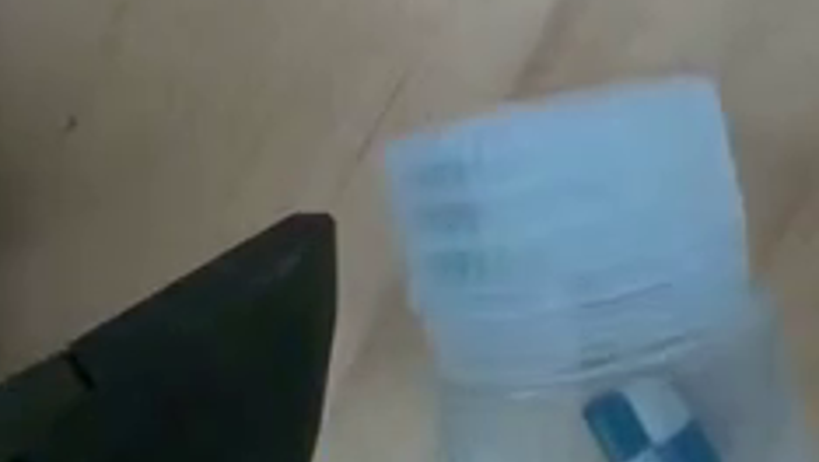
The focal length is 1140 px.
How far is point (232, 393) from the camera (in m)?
0.078
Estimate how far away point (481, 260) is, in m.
0.115
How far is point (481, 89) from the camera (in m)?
0.120
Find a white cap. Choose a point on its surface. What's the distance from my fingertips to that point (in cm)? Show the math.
Where the fingertips would meet: pixel (612, 278), depth ≈ 11.0 cm
White cap: pixel (572, 211), depth ≈ 11.3 cm
Ahead = object depth - fingertip depth = 11.3 - 11.0 = 0.3 cm
Right of the fingertips ≈ -0.4 cm
Down from the fingertips ≈ -0.6 cm
Total distance = √(ahead² + right² + down²) = √(0.3² + (-0.4)² + (-0.6)²) = 0.8 cm
